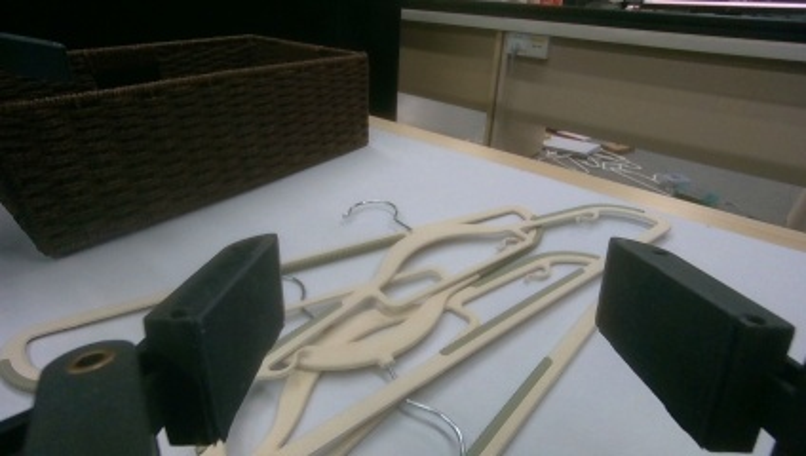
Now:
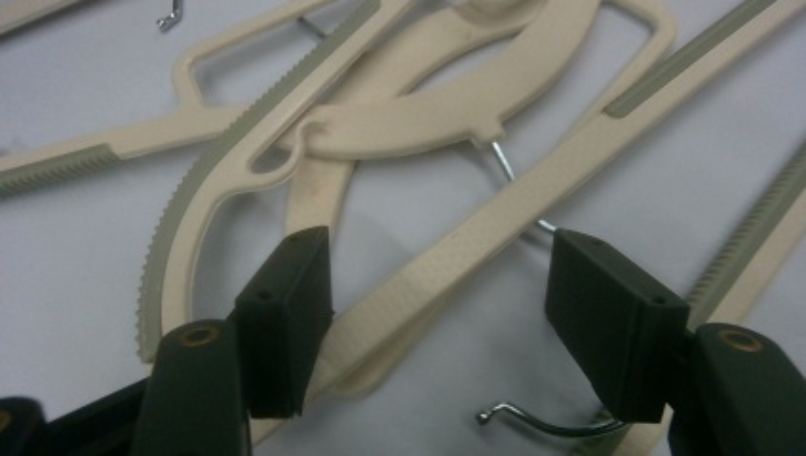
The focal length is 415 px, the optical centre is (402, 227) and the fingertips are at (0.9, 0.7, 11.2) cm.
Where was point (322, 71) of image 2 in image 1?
[309, 331]
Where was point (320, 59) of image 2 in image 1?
[309, 326]
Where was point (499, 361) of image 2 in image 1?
out of view
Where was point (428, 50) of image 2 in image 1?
[362, 325]
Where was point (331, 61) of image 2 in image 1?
[314, 327]
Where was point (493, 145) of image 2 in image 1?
[389, 368]
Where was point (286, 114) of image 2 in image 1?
[289, 347]
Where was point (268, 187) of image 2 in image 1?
[275, 380]
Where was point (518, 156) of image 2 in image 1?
[400, 373]
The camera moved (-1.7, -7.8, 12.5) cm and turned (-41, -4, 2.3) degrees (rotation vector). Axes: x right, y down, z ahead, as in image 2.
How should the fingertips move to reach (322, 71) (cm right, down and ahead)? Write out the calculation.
Same point in image 1: (309, 331)
Lens distortion: small
With the camera's turn undone = (309, 331) rotated by (41, 4, -2.3) degrees = (332, 20)
Shift in y = 20 - 71 = -51 px
Pixels from centre = 20 - 227 = -207 px
Depth = (focal length * move down - pixels from centre * move ahead) / shift = (415 * (-7.8) - (-207) * 12.5) / (-51) = (-3237 - (-2587.5)) / (-51) = -649.5 / (-51) = 12.7 cm
Right of the camera = (x - centre x) * depth / focal length = (322 - 402) * 12.7 / 415 = -2.4 cm
Down from the camera = (y - centre y) * depth / focal length = (71 - 227) * 12.7 / 415 = -4.8 cm
Offset = (right, down, depth) - fingertips = (-2.4, -4.8, 12.7) - (0.9, 0.7, 11.2) = (-3.3, -5.5, 1.5) cm
Would closing now pinch that exact spot? no
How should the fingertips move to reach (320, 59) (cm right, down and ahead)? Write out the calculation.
Same point in image 1: (309, 326)
Lens distortion: small
With the camera's turn undone = (309, 326) rotated by (41, 4, -2.3) degrees = (331, 15)
Shift in y = 15 - 59 = -44 px
Pixels from centre = 15 - 227 = -212 px
Depth = (focal length * move down - pixels from centre * move ahead) / shift = (415 * (-7.8) - (-212) * 12.5) / (-44) = (-3237 - (-2650)) / (-44) = -587 / (-44) = 13.3 cm
Right of the camera = (x - centre x) * depth / focal length = (320 - 402) * 13.3 / 415 = -2.6 cm
Down from the camera = (y - centre y) * depth / focal length = (59 - 227) * 13.3 / 415 = -5.4 cm
Offset = (right, down, depth) - fingertips = (-2.6, -5.4, 13.3) - (0.9, 0.7, 11.2) = (-3.5, -6.1, 2.1) cm
Would closing now pinch that exact spot? no
